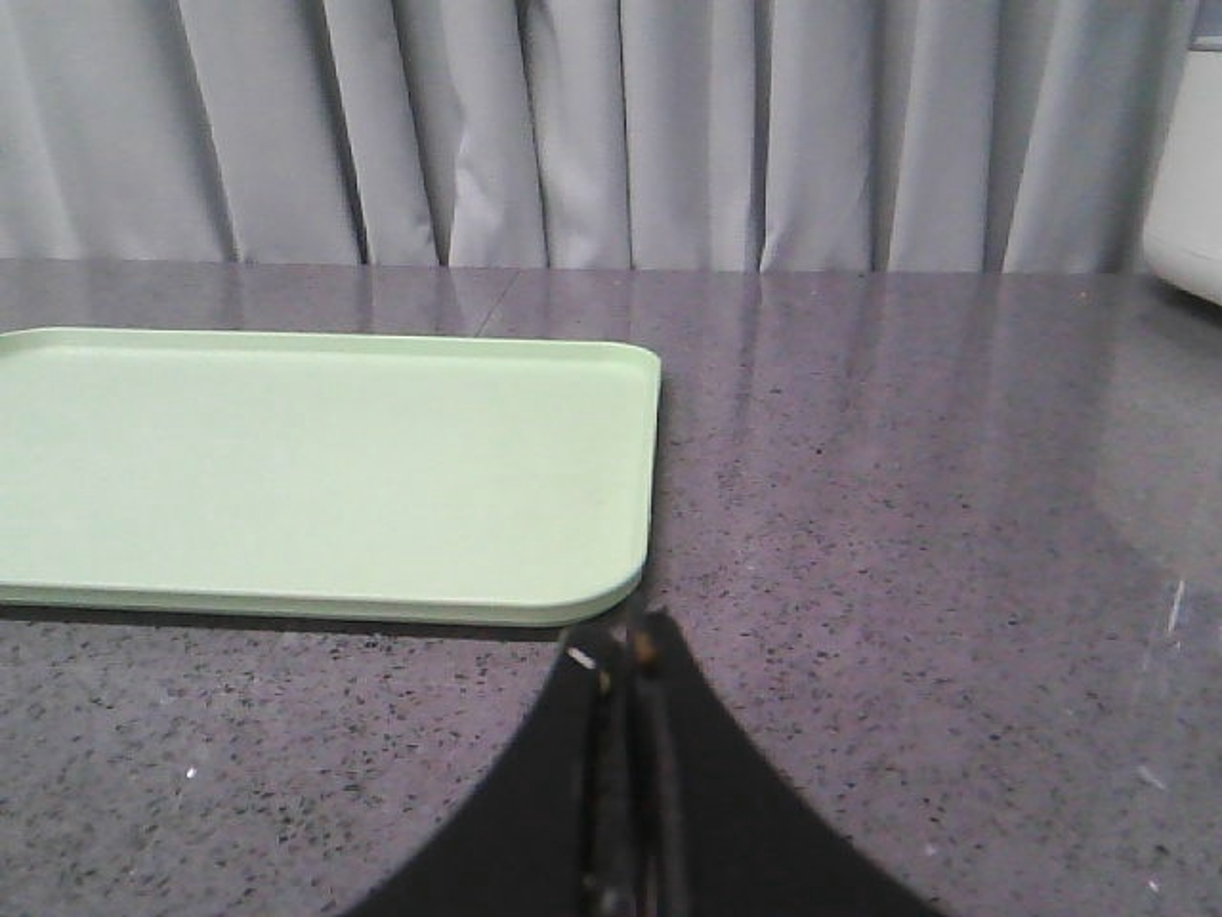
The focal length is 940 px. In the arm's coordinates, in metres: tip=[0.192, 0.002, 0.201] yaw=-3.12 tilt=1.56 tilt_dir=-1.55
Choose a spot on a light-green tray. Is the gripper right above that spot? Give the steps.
Light-green tray: pixel (306, 467)
Going straight down, the gripper lands: below the image
Gap right in the image: about -0.134 m
Gap up in the image: about 0.266 m
Image right, in the arm's axes = (cos(yaw), sin(yaw)) = (cos(-3.12), sin(-3.12)) = (-1.000, -0.022)
Image up, in the arm's axes = (-sin(yaw), cos(yaw)) = (0.022, -1.000)
Move = gap right * image right + gap up * image up = -0.134 * (-1.000, -0.022) + 0.266 * (0.022, -1.000) = (0.140, -0.263) m
New position = tip + move = (0.192, 0.002) + (0.140, -0.263) = (0.332, -0.261) m
Length of the move = sqrt(0.140^2 + (-0.263)^2) = 0.298 m
Lined up (within 0.02 m)? 0.298 >= 0.02, so no
